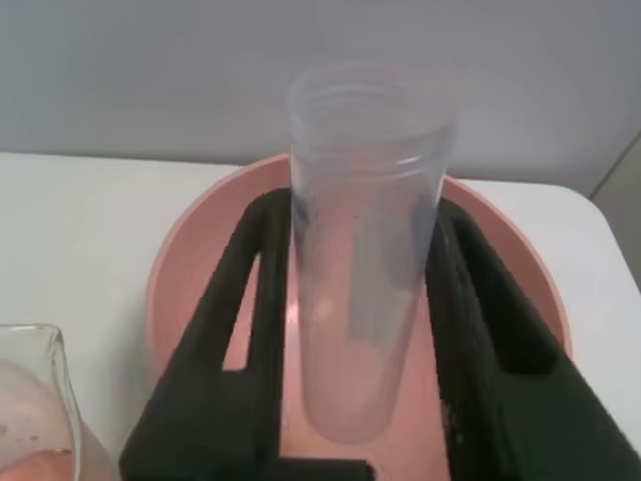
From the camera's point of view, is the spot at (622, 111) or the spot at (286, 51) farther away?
Given the spot at (286, 51) and the spot at (622, 111), the farther one from the lens is the spot at (622, 111).
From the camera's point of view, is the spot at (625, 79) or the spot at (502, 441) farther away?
Given the spot at (502, 441) and the spot at (625, 79), the farther one from the lens is the spot at (625, 79).
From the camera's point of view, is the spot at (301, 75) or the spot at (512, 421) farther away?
Given the spot at (512, 421) and the spot at (301, 75), the farther one from the lens is the spot at (301, 75).
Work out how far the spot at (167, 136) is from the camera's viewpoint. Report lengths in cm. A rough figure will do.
The camera sees the spot at (167, 136) at a depth of 30 cm.
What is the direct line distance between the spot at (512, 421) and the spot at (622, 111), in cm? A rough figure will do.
In the real scene, the spot at (512, 421) and the spot at (622, 111) are separated by 29 cm, point to point.
